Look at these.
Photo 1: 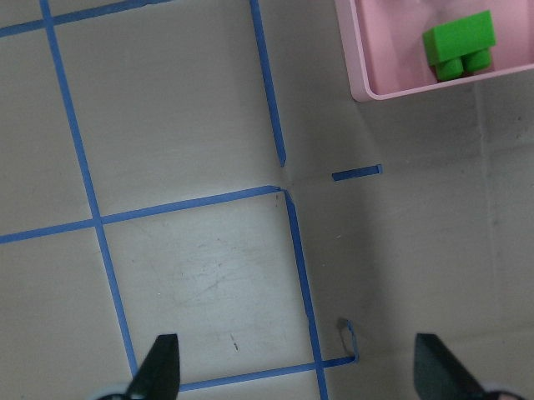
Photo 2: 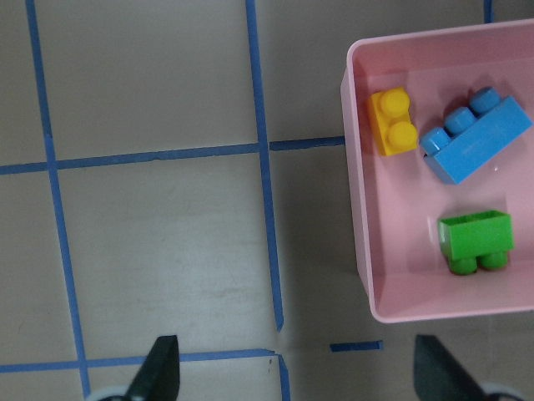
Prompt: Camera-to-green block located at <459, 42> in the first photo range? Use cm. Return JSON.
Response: {"estimate_cm": 42}

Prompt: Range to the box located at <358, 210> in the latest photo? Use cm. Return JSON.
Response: {"estimate_cm": 36}

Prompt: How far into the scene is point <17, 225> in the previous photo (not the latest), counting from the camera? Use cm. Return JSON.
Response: {"estimate_cm": 49}

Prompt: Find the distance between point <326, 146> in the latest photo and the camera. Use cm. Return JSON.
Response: {"estimate_cm": 42}

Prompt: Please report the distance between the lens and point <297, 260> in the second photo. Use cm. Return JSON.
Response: {"estimate_cm": 44}

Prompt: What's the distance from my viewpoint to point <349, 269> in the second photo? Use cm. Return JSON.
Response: {"estimate_cm": 44}

